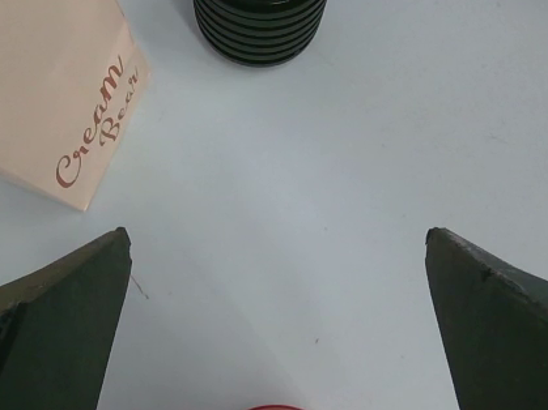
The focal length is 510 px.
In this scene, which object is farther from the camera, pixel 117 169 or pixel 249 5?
pixel 117 169

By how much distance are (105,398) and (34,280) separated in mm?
248

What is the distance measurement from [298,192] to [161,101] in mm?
117

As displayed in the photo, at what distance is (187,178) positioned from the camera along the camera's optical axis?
0.35 meters

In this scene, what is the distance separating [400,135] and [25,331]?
1.004 ft

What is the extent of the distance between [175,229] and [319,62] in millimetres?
157

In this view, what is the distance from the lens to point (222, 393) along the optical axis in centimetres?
32.5

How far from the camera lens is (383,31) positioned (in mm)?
371

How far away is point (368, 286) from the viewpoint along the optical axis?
33.8cm

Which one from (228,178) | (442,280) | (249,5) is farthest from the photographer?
(228,178)

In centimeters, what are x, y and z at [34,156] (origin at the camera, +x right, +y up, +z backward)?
(-12.1, 2.5, -25.8)

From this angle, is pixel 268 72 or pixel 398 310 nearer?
pixel 398 310

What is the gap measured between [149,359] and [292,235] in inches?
4.75

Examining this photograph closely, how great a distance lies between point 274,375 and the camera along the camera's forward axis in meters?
0.33

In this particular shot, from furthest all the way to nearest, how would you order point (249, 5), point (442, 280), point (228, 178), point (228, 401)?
point (228, 178)
point (228, 401)
point (249, 5)
point (442, 280)

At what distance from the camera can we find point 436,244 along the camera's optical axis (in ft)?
0.47

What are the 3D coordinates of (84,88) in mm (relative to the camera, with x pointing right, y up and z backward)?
(-103, 64, -276)

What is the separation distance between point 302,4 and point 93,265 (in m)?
0.22

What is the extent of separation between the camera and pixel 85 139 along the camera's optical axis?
30.0 cm

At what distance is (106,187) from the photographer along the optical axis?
0.35m

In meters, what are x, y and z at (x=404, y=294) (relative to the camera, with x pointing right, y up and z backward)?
(0.086, -0.059, -0.338)

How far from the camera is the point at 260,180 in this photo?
1.149 feet

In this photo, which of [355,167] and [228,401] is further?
[355,167]
